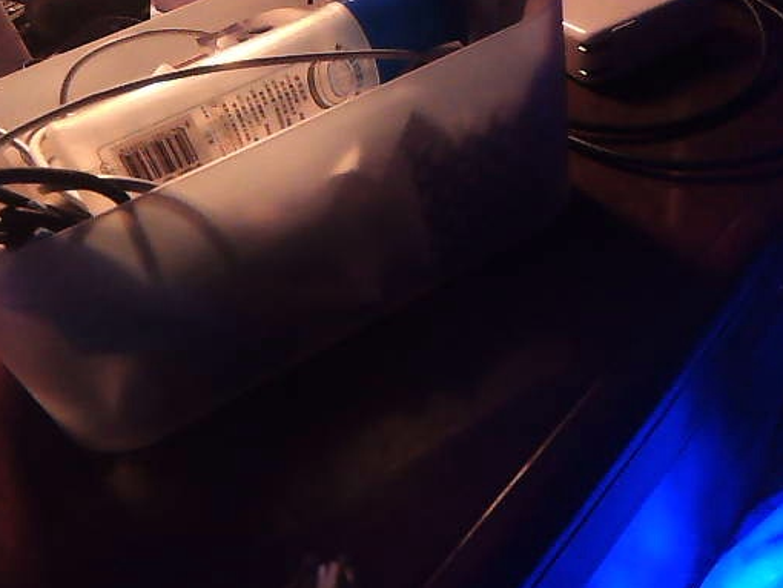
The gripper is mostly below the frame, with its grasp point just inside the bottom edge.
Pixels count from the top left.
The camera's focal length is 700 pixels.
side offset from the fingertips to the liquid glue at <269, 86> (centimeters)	left: 3.7
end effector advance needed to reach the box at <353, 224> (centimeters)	14.6
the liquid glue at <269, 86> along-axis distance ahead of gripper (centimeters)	17.9
